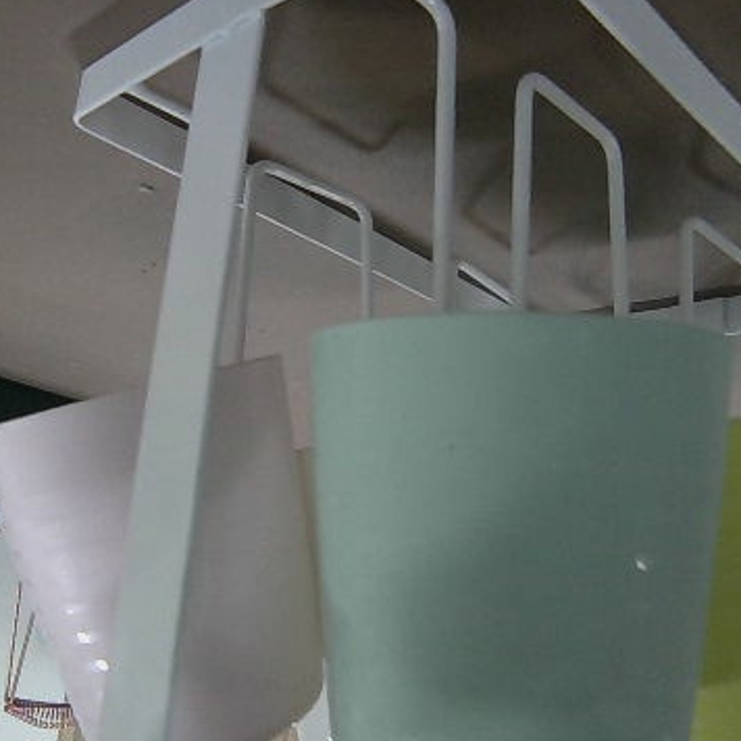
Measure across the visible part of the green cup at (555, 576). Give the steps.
Physical size ≈ 6.2 cm
Endpoints: (321, 576), (710, 576)
Apparent size = 710 - 321 = 389 px
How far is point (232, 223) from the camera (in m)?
0.182
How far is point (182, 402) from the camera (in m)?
0.176
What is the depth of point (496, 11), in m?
0.209
